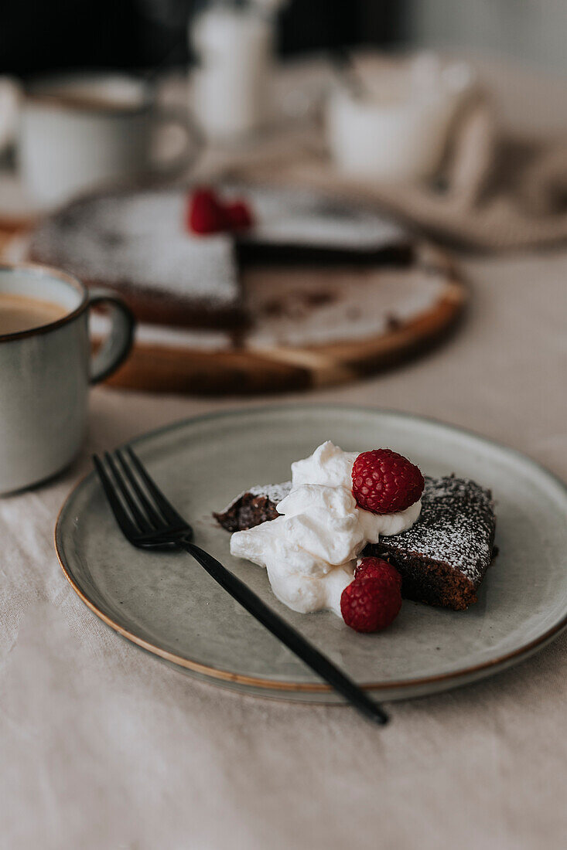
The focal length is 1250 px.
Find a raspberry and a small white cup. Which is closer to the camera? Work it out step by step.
Raspberry: pixel (386, 481), depth ≈ 46.9 cm
Small white cup: pixel (92, 134), depth ≈ 80.5 cm
Comparison: 46.9 < 80.5
Closer to the camera: raspberry
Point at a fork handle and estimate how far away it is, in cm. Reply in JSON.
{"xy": [287, 634], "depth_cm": 43.8}
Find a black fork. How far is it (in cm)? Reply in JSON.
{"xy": [177, 533], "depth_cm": 49.4}
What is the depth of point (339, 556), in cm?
46.6
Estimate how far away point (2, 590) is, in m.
0.488
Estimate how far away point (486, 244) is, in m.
0.803
